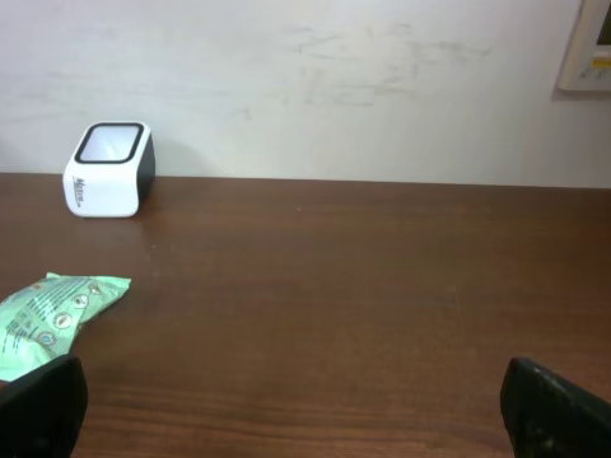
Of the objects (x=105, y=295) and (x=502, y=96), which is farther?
(x=502, y=96)

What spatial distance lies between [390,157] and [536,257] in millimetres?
238

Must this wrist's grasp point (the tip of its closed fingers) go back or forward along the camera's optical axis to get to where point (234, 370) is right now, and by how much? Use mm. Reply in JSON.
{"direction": "forward", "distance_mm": 218}

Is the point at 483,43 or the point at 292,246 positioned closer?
the point at 292,246

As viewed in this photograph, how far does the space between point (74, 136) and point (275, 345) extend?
474mm

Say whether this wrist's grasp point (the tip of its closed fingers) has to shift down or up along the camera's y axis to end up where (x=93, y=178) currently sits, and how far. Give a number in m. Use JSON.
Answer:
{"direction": "up", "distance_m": 0.094}

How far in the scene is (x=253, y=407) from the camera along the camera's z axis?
0.286 m

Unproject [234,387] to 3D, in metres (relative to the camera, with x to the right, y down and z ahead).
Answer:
(-0.052, 0.116, 0.300)

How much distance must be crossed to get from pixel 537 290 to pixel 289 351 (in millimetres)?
255

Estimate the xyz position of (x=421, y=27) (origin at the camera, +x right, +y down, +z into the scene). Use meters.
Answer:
(0.145, -0.252, 0.519)

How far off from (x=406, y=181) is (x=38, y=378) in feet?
1.944

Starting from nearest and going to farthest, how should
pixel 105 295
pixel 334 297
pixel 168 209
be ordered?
pixel 105 295
pixel 334 297
pixel 168 209

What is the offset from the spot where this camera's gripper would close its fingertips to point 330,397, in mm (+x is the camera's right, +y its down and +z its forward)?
(22, 86, 201)

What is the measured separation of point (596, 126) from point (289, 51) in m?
0.433

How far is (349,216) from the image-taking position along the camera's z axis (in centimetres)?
53.2

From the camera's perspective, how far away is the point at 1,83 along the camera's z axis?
56.0cm

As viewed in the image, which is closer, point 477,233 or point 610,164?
point 477,233

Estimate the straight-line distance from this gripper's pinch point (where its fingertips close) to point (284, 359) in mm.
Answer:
240

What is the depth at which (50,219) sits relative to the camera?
50.5cm

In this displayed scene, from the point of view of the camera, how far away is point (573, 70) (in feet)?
1.760

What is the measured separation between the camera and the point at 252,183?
0.612 meters

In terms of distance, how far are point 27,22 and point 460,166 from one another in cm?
62.3

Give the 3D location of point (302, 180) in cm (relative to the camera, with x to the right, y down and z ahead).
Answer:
(-0.5, -7.4, 62.5)

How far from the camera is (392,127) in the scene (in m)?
0.584

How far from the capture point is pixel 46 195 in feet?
1.843

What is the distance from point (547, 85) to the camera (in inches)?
21.77

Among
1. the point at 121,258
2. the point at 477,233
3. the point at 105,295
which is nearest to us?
the point at 105,295
